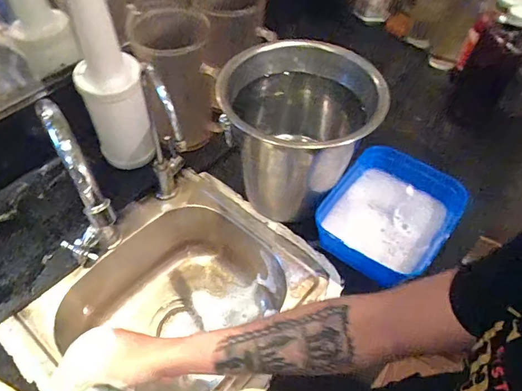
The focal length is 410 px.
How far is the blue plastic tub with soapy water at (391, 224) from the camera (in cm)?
61.2
